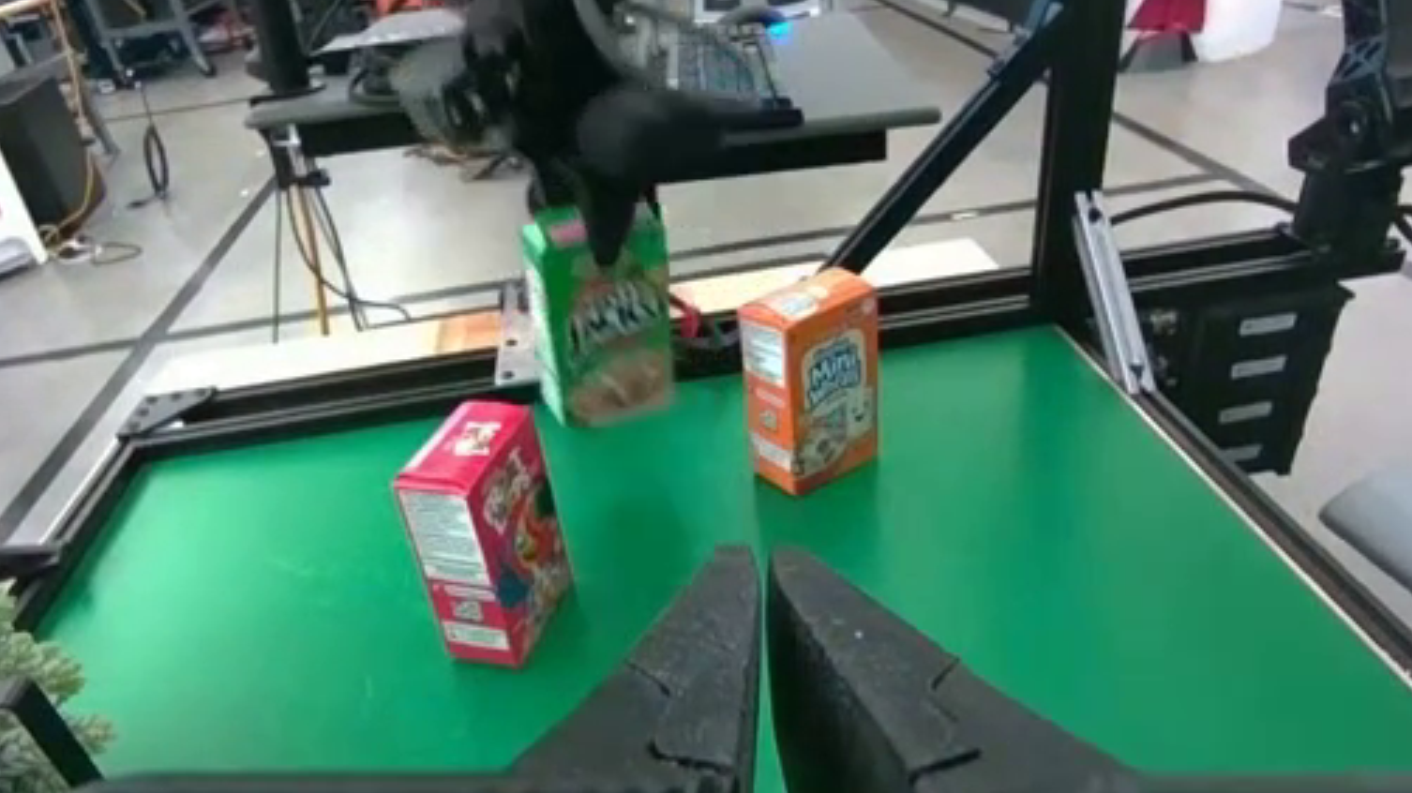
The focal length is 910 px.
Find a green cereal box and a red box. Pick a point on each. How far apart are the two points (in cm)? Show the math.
Green cereal box: pixel (597, 305), depth ≈ 50.4 cm
Red box: pixel (473, 487), depth ≈ 42.1 cm
Difference across the image ≈ 10.8 cm
Depth difference = 50.4 - 42.1 = 8.3 cm
Distance = √(difference across the image² + depth difference²) = √(10.8² + 8.3²) = 13.6 cm
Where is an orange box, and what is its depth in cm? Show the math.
Location: (811, 321)
Opposite edges: (808, 276), (808, 490)
Span in the image = 490 - 276 = 214 px
True span ≈ 13.3 cm
Depth = focal length · true span / span in the image = 910 · 13.3 / 214 = 56.6 cm
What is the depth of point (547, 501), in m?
0.490
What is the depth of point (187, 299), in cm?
316.8
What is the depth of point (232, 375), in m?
0.783
